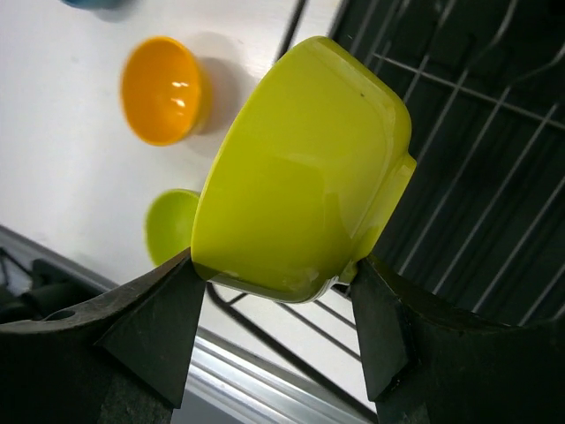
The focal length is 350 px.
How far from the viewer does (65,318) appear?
0.074m

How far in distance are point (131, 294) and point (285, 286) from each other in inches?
1.89

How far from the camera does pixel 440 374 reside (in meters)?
0.059

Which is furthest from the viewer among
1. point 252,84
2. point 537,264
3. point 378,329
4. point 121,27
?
point 121,27

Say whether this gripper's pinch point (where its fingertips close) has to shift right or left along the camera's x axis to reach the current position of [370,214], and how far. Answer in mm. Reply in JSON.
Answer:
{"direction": "right", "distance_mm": 32}

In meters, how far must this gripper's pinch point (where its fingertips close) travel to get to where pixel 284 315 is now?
0.277

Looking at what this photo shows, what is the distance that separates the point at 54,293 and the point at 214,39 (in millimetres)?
442

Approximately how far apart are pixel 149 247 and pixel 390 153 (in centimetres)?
35.6

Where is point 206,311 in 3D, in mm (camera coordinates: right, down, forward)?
(-109, 133, 454)

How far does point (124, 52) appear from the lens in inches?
17.72

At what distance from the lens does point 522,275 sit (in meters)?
0.274

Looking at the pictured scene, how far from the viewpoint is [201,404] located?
480mm

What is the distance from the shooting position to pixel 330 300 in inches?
14.84

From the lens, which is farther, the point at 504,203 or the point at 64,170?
the point at 64,170

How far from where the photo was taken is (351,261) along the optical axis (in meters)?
0.126

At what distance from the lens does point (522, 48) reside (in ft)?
0.847

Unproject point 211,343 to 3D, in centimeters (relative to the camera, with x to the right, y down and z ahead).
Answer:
(-10.3, 17.6, 45.7)

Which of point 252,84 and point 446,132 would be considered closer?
point 446,132

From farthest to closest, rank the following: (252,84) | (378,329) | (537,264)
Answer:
(252,84), (537,264), (378,329)

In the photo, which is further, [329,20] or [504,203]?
[329,20]

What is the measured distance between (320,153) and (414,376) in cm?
6.2

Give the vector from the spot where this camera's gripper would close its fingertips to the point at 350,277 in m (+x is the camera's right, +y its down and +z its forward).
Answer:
(0.028, 0.007, -0.020)

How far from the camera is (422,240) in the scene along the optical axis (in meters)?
0.302

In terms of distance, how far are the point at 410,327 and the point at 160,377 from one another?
7.1 centimetres

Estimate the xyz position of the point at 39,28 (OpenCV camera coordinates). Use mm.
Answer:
(-373, -271, 512)

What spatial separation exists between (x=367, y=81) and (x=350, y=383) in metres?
0.358

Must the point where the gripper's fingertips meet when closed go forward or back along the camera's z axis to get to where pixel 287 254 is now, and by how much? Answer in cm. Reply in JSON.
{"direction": "back", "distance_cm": 4.0}
